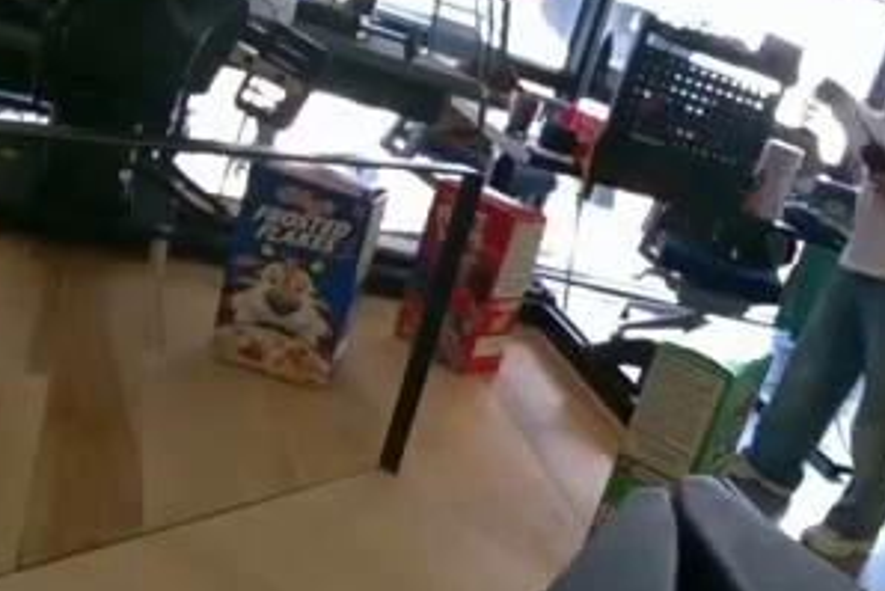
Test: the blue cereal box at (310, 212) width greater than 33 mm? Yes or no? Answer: Yes.
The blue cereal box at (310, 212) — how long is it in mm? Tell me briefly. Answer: I'd put the blue cereal box at (310, 212) at 126 mm.
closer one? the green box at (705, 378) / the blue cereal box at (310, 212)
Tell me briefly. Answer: The green box is nearer the lens.
